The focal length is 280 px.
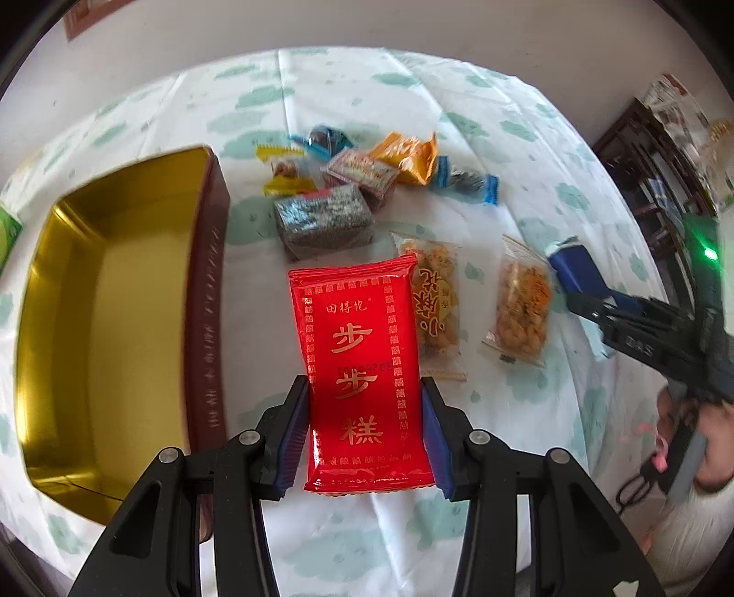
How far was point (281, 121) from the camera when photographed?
0.226 metres

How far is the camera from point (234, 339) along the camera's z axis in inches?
6.26

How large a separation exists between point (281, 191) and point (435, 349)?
0.143 metres

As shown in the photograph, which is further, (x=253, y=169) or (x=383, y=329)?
(x=253, y=169)

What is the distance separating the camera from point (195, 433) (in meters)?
0.097

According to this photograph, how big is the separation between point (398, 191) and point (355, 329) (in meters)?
0.154

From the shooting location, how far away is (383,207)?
0.671 feet

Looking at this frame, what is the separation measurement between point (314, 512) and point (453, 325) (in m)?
0.140

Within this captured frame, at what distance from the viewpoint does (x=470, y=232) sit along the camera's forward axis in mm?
211

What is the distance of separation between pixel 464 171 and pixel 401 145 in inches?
2.28

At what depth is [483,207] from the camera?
0.224m

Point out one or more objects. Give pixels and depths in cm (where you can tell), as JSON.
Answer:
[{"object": "red cake packet", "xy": [362, 367], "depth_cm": 10.1}, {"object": "toffee tin", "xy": [114, 312]}]

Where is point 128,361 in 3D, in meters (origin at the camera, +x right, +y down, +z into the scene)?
(-0.162, 0.034, 0.140)

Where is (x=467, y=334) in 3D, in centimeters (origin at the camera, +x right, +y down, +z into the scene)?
(6.9, 1.5, 18.3)

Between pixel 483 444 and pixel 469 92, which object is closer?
pixel 483 444

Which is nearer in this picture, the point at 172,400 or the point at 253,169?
the point at 172,400

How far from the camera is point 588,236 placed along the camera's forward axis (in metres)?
0.246

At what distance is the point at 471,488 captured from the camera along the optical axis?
0.059m
